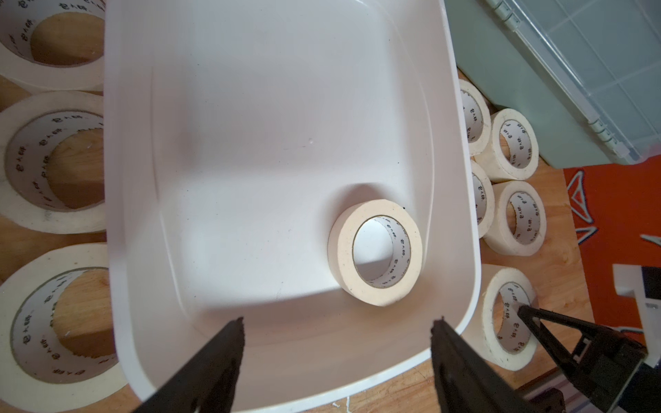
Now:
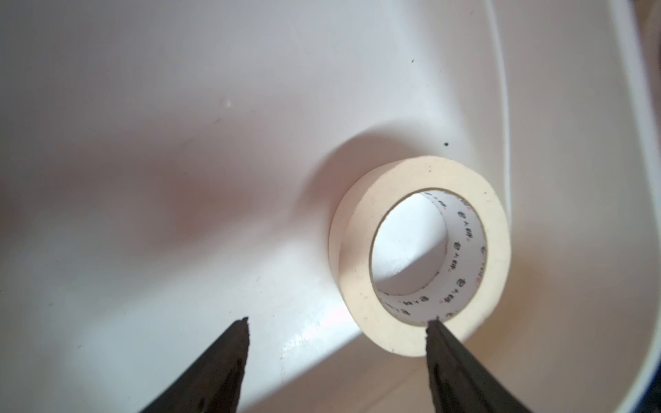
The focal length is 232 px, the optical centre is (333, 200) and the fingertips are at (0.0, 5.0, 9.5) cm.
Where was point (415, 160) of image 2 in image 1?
[387, 201]
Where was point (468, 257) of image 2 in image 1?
[400, 265]
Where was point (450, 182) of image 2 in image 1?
[400, 219]
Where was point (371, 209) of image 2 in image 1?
[359, 216]
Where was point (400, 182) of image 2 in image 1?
[377, 207]
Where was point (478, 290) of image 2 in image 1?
[400, 280]
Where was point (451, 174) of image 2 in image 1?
[402, 215]
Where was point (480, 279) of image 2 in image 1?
[403, 275]
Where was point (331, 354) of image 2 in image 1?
[311, 295]
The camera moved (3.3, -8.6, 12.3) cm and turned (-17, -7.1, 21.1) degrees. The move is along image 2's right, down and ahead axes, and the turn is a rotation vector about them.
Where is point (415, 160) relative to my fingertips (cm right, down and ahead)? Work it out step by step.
Same point in image 1: (387, 201)
Lens distortion: small
Without the rotation = (387, 201) rotated by (17, 7.1, -21.1) degrees = (405, 103)
Shift in y = 103 - 160 = -57 px
Pixels from centre = 103 - 200 = -97 px
Depth = (focal length * move down - pixels from centre * move ahead) / shift = (232 * (-8.6) - (-97) * 12.3) / (-57) = (-1995.2 - (-1193.1)) / (-57) = -802.1 / (-57) = 14.1 cm
Right of the camera = (x - centre x) * depth / focal length = (415 - 333) * 14.1 / 232 = 5.0 cm
Down from the camera = (y - centre y) * depth / focal length = (160 - 200) * 14.1 / 232 = -2.4 cm
From the fingertips = (right, down, depth) - fingertips = (5.0, -2.4, 14.1) - (0.0, 5.0, 9.5) = (5.0, -7.4, 4.6) cm
Between the fingers? no
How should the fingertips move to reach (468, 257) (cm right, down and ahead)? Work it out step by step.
Same point in image 1: (400, 265)
Lens distortion: small
Without the rotation = (400, 265) rotated by (17, 7.1, -21.1) degrees = (437, 163)
Shift in y = 163 - 257 = -94 px
Pixels from centre = 163 - 200 = -37 px
Depth = (focal length * move down - pixels from centre * move ahead) / shift = (232 * (-8.6) - (-37) * 12.3) / (-94) = (-1995.2 - (-455.1)) / (-94) = -1540.1 / (-94) = 16.4 cm
Right of the camera: about 9.5 cm
Down from the camera: about 3.8 cm
From the fingertips = (right, down, depth) - fingertips = (9.5, 3.8, 16.4) - (0.0, 5.0, 9.5) = (9.5, -1.2, 6.9) cm
Between the fingers? no
